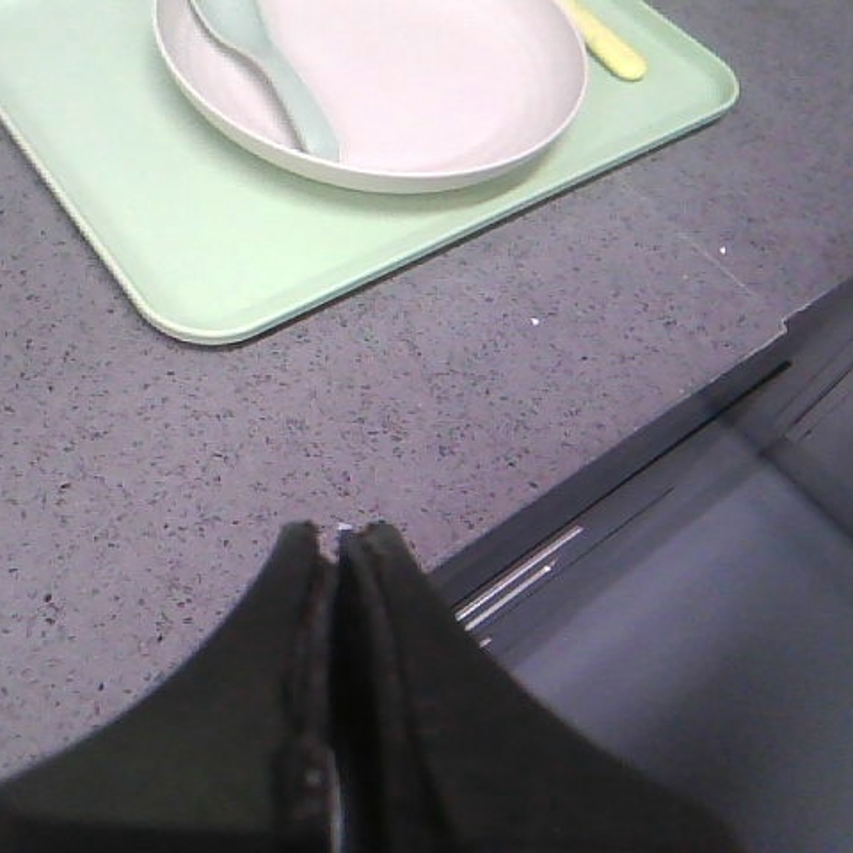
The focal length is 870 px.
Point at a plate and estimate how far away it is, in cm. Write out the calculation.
Pixel: (443, 93)
Opposite edges: (187, 96), (583, 96)
Size in the image = 583 - 187 = 396 px
Actual size: about 19.5 cm
Depth = focal length * actual size / size in the image = 870 * 19.5 / 396 = 42.8 cm
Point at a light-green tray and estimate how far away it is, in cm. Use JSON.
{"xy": [221, 244], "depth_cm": 38.4}
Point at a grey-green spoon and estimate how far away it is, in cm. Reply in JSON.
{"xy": [308, 119], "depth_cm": 41.5}
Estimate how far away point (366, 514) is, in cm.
32.3
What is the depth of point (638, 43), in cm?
52.3
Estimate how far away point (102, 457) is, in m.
0.32
